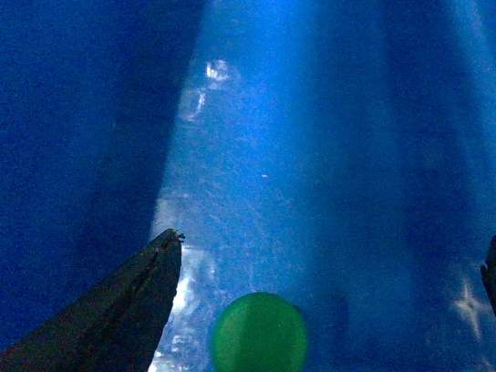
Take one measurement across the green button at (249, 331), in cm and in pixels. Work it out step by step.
Real size ≈ 3.6 cm
Edge pixels: (212, 331), (306, 331)
Size in pixels = 306 − 212 = 94 px
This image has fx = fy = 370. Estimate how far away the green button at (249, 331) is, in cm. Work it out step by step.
Depth = focal length × real size / size in pixels = 370 × 3.6 / 94 = 14.2 cm
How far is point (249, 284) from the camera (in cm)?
23.2
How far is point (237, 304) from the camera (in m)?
0.145
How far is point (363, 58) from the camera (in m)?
0.325
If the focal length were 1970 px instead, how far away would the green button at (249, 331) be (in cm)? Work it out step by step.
Depth = focal length × real size / size in pixels = 1970 × 3.6 / 94 = 75.4 cm
